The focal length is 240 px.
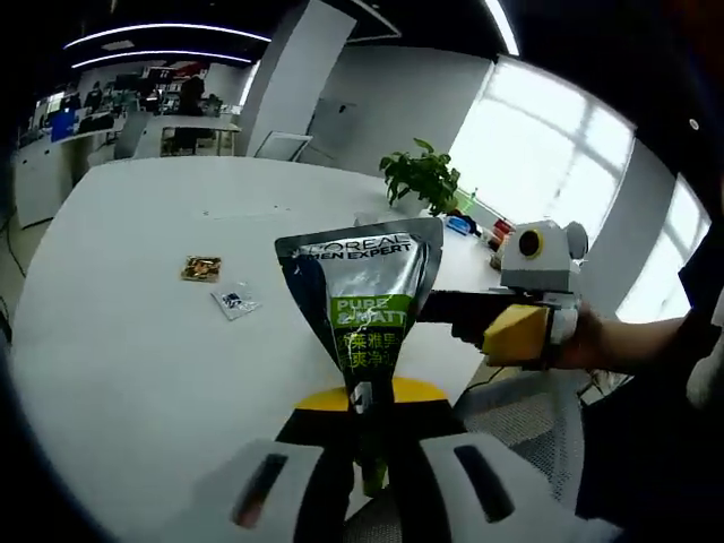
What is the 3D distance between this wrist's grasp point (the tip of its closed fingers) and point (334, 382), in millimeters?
177

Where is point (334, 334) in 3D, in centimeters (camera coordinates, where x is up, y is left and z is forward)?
(-3.0, 1.6, 11.0)

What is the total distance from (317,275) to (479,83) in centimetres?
295.7

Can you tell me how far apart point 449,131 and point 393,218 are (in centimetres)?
199.9

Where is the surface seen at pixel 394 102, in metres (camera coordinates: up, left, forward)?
(2.121, -0.344, 2.462)

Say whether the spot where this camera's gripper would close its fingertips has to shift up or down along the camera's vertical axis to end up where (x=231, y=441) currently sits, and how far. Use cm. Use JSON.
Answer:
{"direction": "down", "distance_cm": 11.7}

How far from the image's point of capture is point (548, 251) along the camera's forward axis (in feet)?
0.538

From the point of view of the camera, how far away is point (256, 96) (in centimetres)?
202.4

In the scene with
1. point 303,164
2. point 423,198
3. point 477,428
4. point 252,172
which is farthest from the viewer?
point 303,164

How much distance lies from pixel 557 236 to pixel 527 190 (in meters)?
2.344

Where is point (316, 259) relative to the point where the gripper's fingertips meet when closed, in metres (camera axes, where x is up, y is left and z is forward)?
(0.057, 0.026, 0.008)

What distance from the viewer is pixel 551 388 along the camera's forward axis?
21.6 centimetres

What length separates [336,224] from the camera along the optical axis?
0.659 meters

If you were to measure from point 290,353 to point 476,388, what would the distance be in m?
0.289

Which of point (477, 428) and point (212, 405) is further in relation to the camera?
point (477, 428)

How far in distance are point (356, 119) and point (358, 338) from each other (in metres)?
3.437

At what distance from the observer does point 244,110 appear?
7.235 feet

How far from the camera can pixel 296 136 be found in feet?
3.788

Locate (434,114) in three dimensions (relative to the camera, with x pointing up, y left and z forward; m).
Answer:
(1.776, -0.776, 2.228)

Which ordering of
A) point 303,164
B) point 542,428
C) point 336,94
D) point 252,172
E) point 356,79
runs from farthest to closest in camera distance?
point 336,94, point 356,79, point 303,164, point 252,172, point 542,428

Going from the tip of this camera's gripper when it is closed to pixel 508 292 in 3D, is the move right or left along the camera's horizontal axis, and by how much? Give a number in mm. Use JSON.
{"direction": "right", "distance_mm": 136}

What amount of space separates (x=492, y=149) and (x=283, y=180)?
2.189 metres

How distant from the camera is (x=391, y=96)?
8.054ft

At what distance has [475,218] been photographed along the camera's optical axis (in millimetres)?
2255

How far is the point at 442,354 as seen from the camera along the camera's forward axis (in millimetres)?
391

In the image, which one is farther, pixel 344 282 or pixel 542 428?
pixel 542 428
